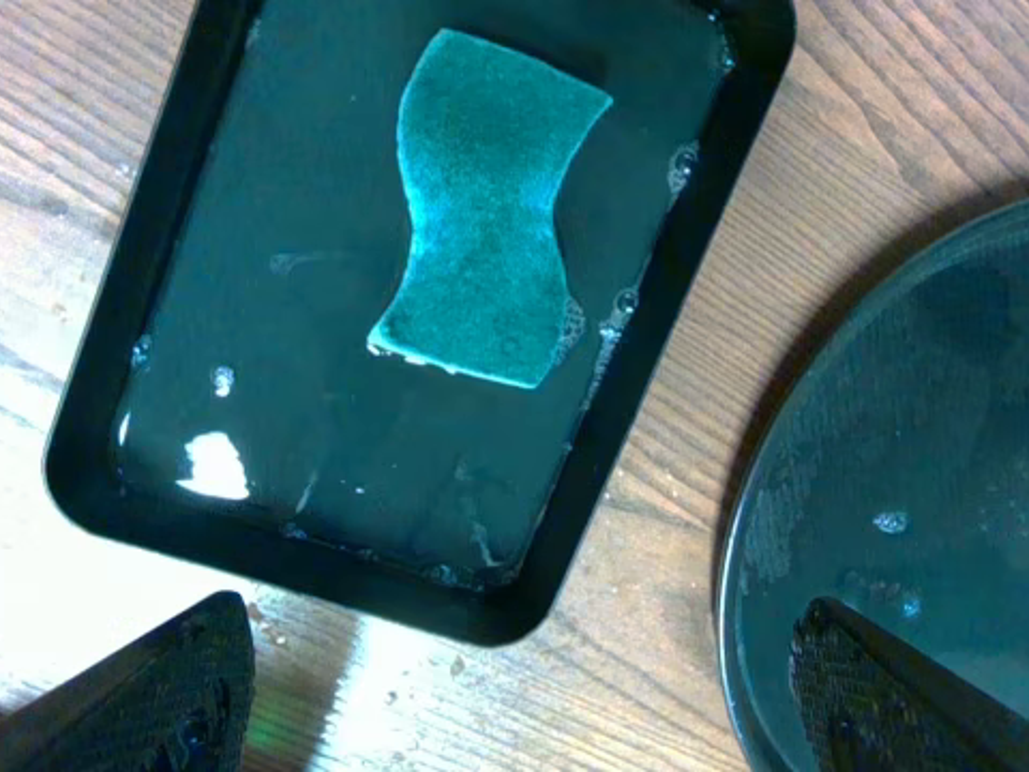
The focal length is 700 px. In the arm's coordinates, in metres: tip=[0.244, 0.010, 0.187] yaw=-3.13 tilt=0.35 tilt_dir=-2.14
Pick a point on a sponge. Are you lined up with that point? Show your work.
Sponge: at (502, 114)
Going straight down, the gripper lands at: (425, 391)
Gap right in the image ≈ 0.026 m
Gap up in the image ≈ 0.103 m
Image right, in the arm's axes = (cos(yaw), sin(yaw)) = (cos(-3.13), sin(-3.13)) = (-1.000, -0.012)
Image up, in the arm's axes = (-sin(yaw), cos(yaw)) = (0.012, -1.000)
Move = gap right × image right + gap up × image up = 0.026 × (-1.000, -0.012) + 0.103 × (0.012, -1.000) = (-0.025, -0.103) m
Goal = tip + move = (0.244, 0.010) + (-0.025, -0.103) = (0.219, -0.093) m
Distance to move = √((-0.025)² + (-0.103)²) = 0.106 m
Lined up (within 0.02 m)? 0.106 ≥ 0.02, so no
